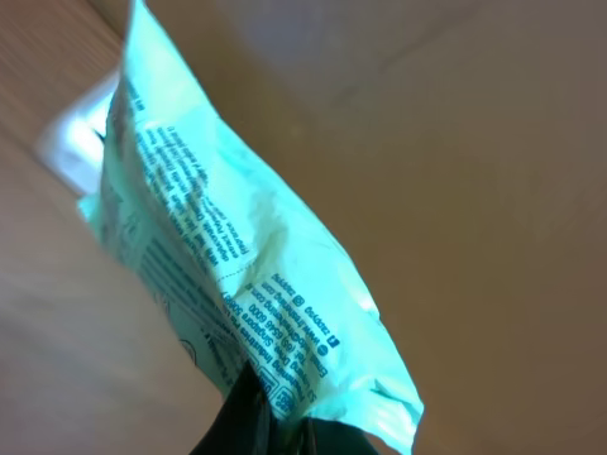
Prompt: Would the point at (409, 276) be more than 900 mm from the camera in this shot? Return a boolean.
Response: false

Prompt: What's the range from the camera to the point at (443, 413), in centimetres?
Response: 62 cm

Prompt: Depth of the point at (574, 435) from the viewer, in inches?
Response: 21 in

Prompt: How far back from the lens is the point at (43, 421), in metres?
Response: 0.33 m

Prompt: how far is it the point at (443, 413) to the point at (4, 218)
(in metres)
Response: 0.62 m

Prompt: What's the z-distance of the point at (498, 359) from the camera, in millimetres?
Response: 516 mm

